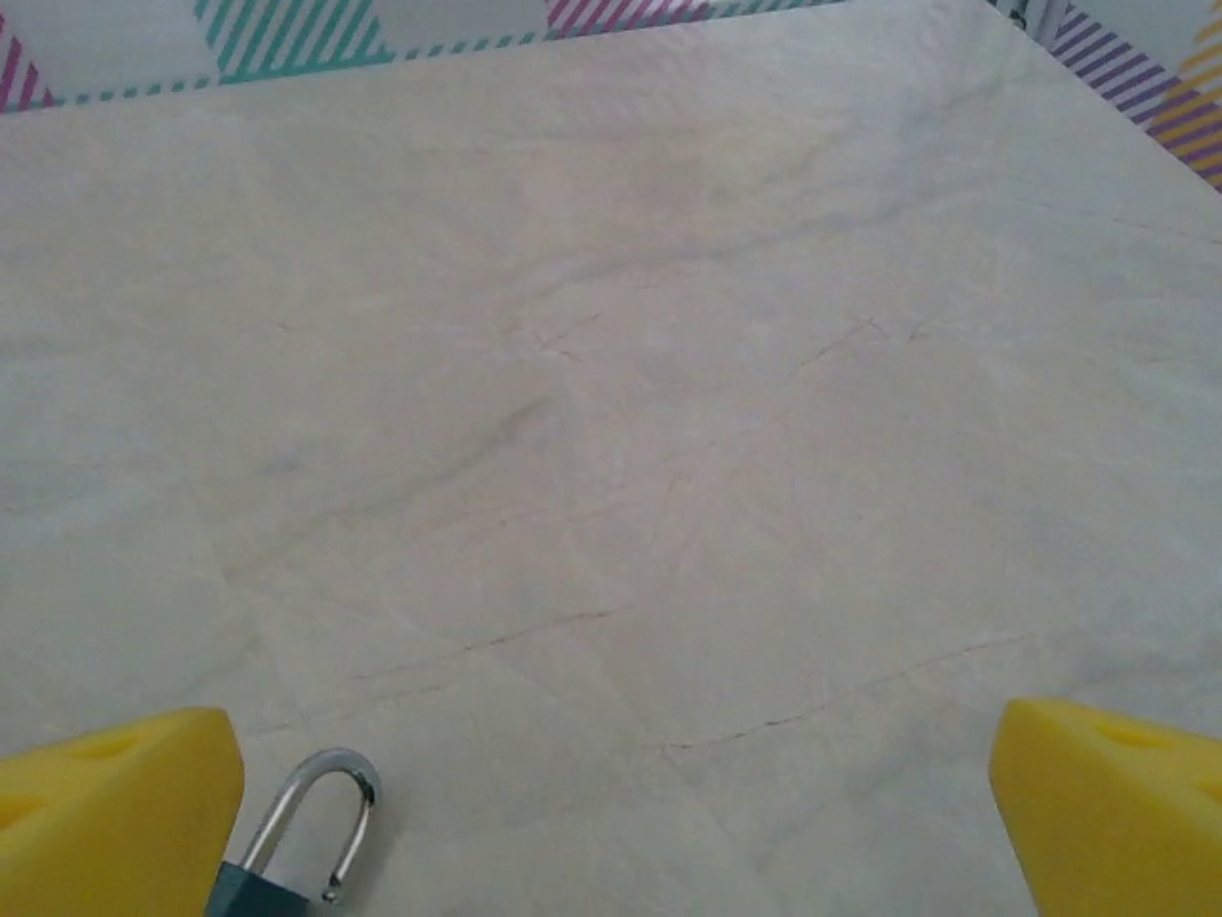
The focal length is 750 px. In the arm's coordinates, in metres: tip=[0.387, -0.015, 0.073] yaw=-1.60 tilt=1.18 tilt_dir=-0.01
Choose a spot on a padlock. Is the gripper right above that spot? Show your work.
Padlock: at (249, 883)
Where the gripper would land: (631, 863)
Error right in the image ≈ -0.063 m
Error up in the image ≈ -0.007 m
Image right, in the arm's axes = (cos(yaw), sin(yaw)) = (cos(-1.60), sin(-1.60)) = (-0.029, -1.000)
Image up, in the arm's axes = (-sin(yaw), cos(yaw)) = (1.000, -0.029)
Move = error right * image right + error up * image up = -0.063 * (-0.029, -1.000) + (-0.007) * (1.000, -0.029) = (-0.005, 0.063) m
Target = tip + move = (0.387, -0.015) + (-0.005, 0.063) = (0.382, 0.048) m
Length of the move = sqrt((-0.005)^2 + 0.063^2) = 0.063 m
Lined up (within 0.02 m)? 0.063 >= 0.02, so no
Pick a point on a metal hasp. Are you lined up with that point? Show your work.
Metal hasp: at (337, 759)
Where the gripper would land: (631, 863)
Error right in the image ≈ -0.058 m
Error up in the image ≈ 0.018 m
Image right, in the arm's axes = (cos(yaw), sin(yaw)) = (cos(-1.60), sin(-1.60)) = (-0.029, -1.000)
Image up, in the arm's axes = (-sin(yaw), cos(yaw)) = (1.000, -0.029)
Move = error right * image right + error up * image up = -0.058 * (-0.029, -1.000) + 0.018 * (1.000, -0.029) = (0.020, 0.057) m
Target = tip + move = (0.387, -0.015) + (0.020, 0.057) = (0.407, 0.042) m
Length of the move = sqrt(0.020^2 + 0.057^2) = 0.060 m
Lined up (within 0.02 m)? 0.060 >= 0.02, so no
